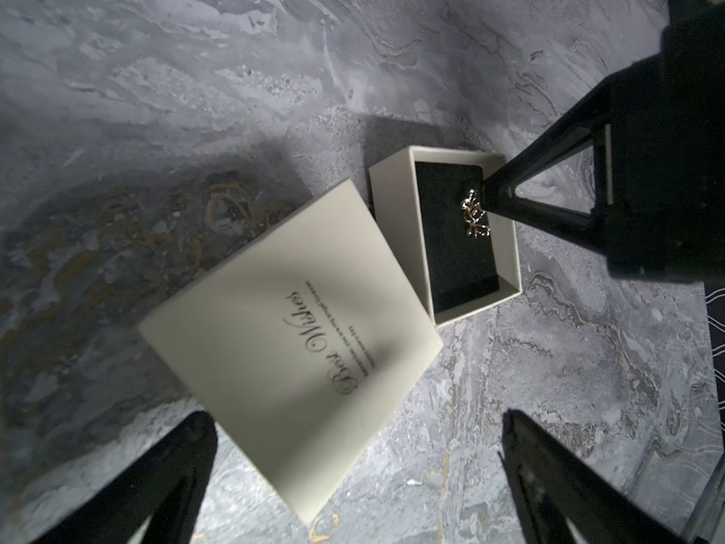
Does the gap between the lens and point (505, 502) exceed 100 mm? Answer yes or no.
yes
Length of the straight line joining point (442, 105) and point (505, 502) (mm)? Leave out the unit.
247
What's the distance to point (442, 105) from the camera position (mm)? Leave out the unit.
190
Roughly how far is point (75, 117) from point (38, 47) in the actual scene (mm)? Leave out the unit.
22
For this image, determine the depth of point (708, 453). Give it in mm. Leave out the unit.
446
